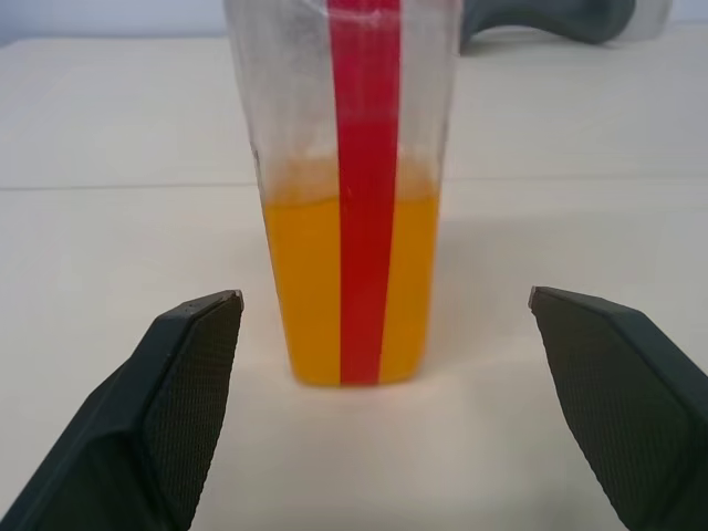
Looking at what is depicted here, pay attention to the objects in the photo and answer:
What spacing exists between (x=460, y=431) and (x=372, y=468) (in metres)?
0.03

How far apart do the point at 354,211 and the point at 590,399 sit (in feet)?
0.20

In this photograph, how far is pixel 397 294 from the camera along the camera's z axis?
4.48 inches

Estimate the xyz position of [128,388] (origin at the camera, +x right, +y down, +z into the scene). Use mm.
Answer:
(-32, 17, 61)

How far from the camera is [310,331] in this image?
118 millimetres

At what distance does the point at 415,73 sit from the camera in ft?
0.28

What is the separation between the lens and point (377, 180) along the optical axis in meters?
0.10

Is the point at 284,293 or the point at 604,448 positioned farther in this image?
the point at 284,293

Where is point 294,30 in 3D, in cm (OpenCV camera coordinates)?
(-1.1, -4.4, 7.9)

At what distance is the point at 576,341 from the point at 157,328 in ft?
0.25

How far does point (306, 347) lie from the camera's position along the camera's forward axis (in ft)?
0.40

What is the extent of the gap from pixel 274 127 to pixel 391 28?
0.096 ft

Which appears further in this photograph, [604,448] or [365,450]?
[365,450]

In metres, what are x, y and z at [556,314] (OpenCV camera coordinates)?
(0.043, 0.010, 0.091)

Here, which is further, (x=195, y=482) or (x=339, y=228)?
(x=339, y=228)

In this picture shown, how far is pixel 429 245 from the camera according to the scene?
10.9 cm

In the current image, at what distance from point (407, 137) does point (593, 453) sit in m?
0.07

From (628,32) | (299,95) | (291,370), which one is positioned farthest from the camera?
(628,32)

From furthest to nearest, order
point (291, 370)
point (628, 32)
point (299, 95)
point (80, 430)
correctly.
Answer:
point (628, 32) > point (291, 370) > point (299, 95) > point (80, 430)

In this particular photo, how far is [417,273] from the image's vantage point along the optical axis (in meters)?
0.11

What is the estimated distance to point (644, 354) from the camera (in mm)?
66

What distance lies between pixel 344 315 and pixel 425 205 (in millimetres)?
36

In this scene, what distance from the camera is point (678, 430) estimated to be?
0.194ft
